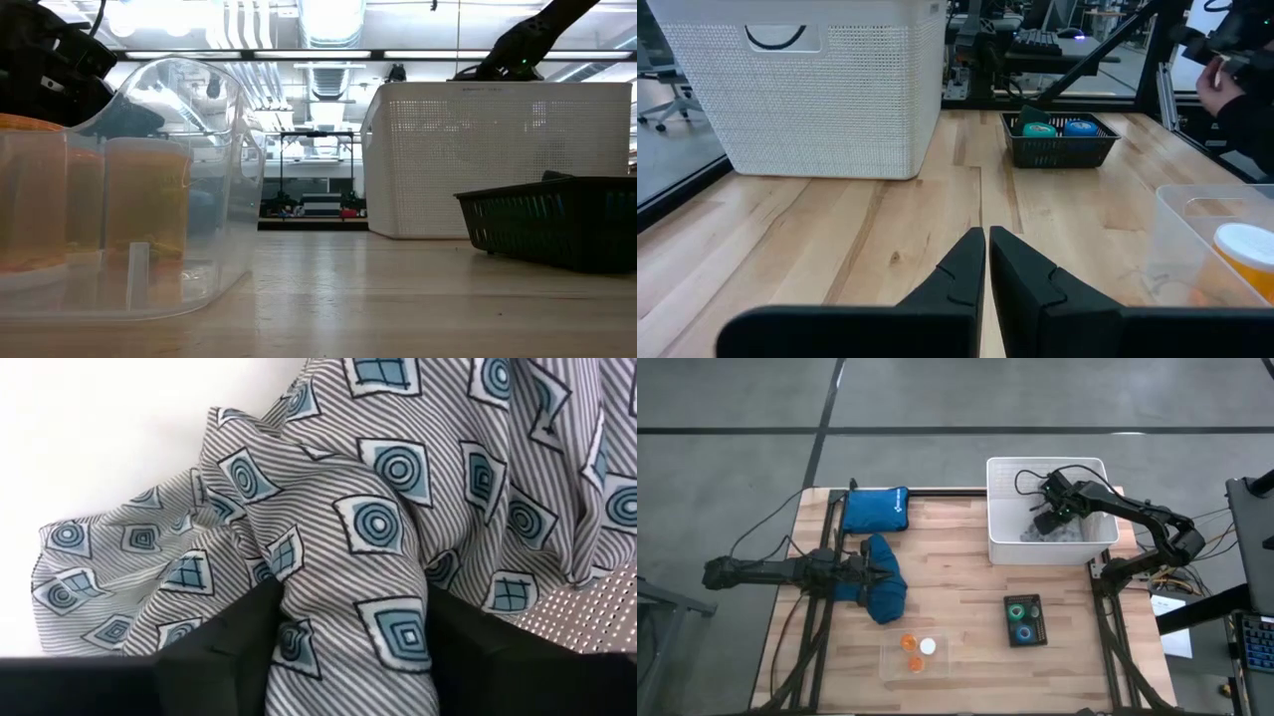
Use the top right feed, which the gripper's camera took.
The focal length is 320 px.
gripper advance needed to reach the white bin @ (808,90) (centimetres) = 28.3
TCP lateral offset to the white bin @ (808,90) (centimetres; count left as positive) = +18.3
